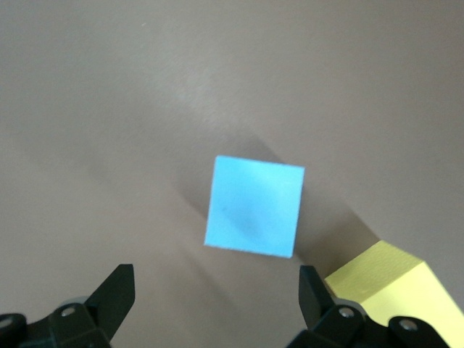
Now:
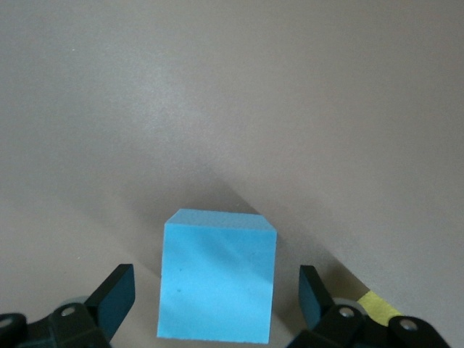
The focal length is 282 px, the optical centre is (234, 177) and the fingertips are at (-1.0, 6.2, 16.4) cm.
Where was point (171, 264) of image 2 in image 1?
[221, 192]
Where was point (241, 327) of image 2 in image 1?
[270, 242]
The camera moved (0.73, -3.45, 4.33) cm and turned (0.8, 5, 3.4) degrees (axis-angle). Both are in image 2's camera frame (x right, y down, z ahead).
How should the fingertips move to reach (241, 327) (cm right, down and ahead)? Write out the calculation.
Match in image 1: (270, 242)
Lens distortion: small
Corrected for the turn = (270, 242) rotated by (-0.8, -5, -3.4) degrees = (249, 244)
Parallax in y = 244 − 327 = -83 px
Pixels from centre = 244 − 177 = 67 px
Depth = (focal length × move down − pixels from centre × move ahead) ÷ parallax = (282 × (-3.45) − 67 × 4.33) ÷ (-83) = (-972.9 − 290.11) ÷ (-83) = -1263.01 ÷ (-83) = 15.2 cm
Right of the camera = (x − centre x) × depth ÷ focal length = (241 − 234) × 15.2 ÷ 282 = 0.4 cm
Down from the camera = (y − centre y) × depth ÷ focal length = (327 − 177) × 15.2 ÷ 282 = 8.1 cm
Offset = (right, down, depth) − fingertips = (0.4, 8.1, 15.2) − (-1.0, 6.2, 16.4) = (1.4, 1.9, -1.2) cm
Would the fingertips close on that exact spot? no
